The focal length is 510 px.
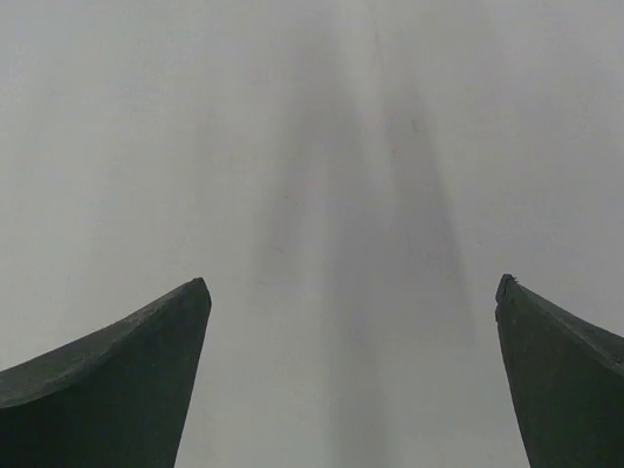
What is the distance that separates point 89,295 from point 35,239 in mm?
53

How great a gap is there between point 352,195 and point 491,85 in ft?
0.357

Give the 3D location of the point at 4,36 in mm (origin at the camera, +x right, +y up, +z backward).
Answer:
(-222, 143, -384)

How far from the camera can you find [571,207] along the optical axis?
0.241m

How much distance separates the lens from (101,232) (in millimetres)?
282

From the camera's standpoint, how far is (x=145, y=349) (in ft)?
0.359

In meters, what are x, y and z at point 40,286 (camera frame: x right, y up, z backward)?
(-0.139, -0.027, -0.272)

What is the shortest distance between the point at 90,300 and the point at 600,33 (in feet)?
1.077

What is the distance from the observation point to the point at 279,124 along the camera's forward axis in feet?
0.978

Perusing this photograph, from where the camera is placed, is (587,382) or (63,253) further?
(63,253)

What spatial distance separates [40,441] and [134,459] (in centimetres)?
3.3

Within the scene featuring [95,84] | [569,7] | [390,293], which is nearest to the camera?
[390,293]

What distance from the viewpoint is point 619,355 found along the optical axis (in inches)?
3.40

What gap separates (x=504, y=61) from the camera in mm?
294

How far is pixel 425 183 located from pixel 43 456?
0.218 metres

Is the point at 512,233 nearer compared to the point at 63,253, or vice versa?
the point at 512,233

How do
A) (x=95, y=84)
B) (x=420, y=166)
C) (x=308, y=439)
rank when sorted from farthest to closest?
(x=95, y=84) > (x=420, y=166) > (x=308, y=439)

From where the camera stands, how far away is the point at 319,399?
218 mm

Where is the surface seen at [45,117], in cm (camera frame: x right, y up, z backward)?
(-16.8, 7.4, -33.4)

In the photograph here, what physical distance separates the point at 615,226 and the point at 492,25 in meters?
0.154

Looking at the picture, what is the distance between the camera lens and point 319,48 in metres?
0.323

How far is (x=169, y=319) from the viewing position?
4.87 inches

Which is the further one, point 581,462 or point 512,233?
point 512,233
